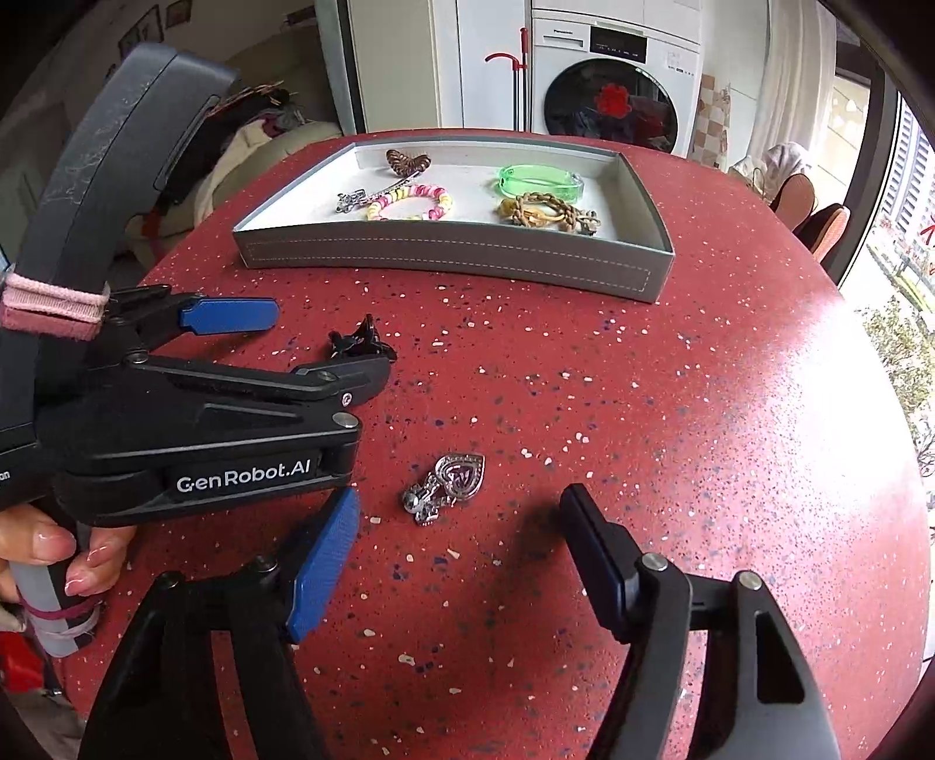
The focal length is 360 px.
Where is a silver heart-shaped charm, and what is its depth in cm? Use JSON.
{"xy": [459, 473], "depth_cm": 12.8}
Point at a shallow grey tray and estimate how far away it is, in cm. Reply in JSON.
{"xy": [297, 228], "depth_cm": 19.3}
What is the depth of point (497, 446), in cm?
14.0
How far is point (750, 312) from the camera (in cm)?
18.3
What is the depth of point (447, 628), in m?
0.101
